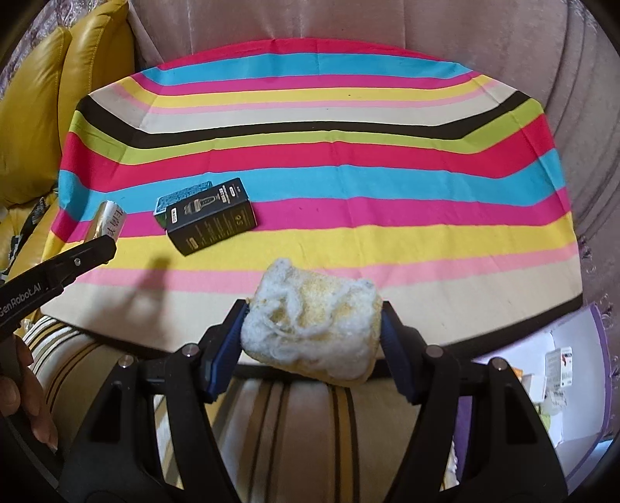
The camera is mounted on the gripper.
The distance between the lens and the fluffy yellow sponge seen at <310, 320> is 98 millimetres.
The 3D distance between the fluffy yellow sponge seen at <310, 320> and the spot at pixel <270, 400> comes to 83 millimetres.
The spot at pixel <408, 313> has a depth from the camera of 179 millimetres.
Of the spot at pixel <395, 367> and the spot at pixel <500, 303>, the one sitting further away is the spot at pixel <500, 303>.
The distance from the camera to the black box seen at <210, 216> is 195 millimetres.
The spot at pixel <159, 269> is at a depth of 204 millimetres.
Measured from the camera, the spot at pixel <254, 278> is 200 millimetres away.
